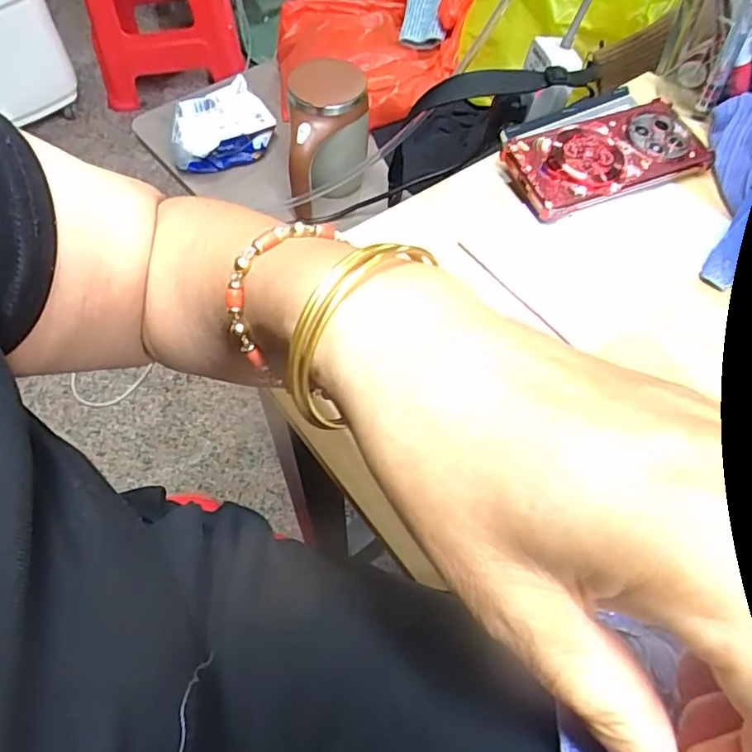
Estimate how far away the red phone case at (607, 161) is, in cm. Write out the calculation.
Opposite edges: (511, 186), (687, 126)
Physical size ≈ 15.3 cm
Size in the image = sqrt((687 - 511)^2 + (186 - 126)^2) = 186 px
Focal length ≈ 550 px
Distance from the camera = focal length * physical size / size in the image = 550 * 15.3 / 186 = 45.2 cm
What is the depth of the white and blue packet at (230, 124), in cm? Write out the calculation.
Opposite edges: (172, 125), (276, 125)
Physical size ≈ 13.3 cm
Size in the image = 276 - 172 = 104 px
Distance from the camera = focal length * physical size / size in the image = 550 * 13.3 / 104 = 70.3 cm
